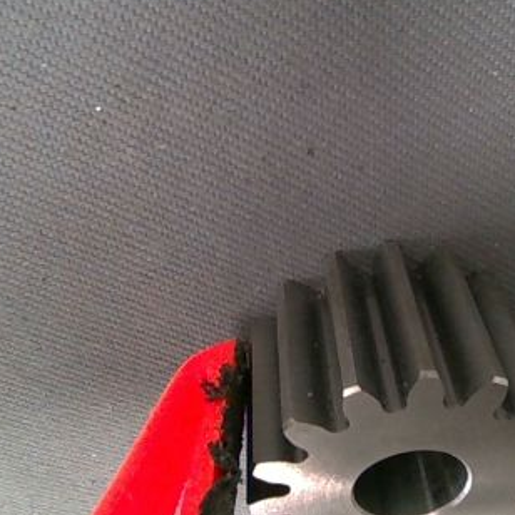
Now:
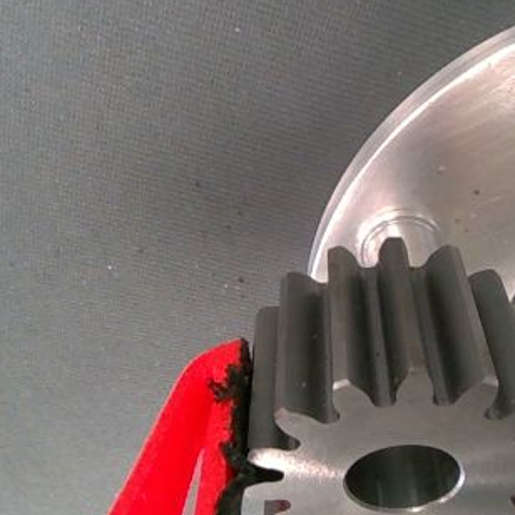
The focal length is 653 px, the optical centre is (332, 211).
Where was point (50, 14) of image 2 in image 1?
[445, 84]
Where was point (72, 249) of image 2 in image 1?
hidden
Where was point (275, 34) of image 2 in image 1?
out of view
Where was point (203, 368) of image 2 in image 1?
on the gripper
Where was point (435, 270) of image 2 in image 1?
on the gripper
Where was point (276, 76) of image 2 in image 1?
out of view
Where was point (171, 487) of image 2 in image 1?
on the gripper
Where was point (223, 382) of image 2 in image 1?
on the gripper
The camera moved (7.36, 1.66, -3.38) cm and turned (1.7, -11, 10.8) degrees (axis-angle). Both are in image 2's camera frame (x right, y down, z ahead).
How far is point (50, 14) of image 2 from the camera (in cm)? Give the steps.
Match in image 1: (445, 84)
Lens distortion: small
Without the rotation = (445, 84) rotated by (-1.7, 11, -10.8) degrees = (553, 66)
Parallax in x = 553 − 50 = 503 px
Pixels from centre = 553 − 332 = 221 px
Depth = (focal length × move right − pixels from centre × move ahead) ÷ parallax = (653 × 7.36 − 221 × (-3.38)) ÷ 503 = (4806.08 − (-746.98)) ÷ 503 = 5553.06 ÷ 503 = 11.0 cm
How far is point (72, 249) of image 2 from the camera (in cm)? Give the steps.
Match in image 1: hidden, so can't triangulate
Depth ≈ 13.4 cm
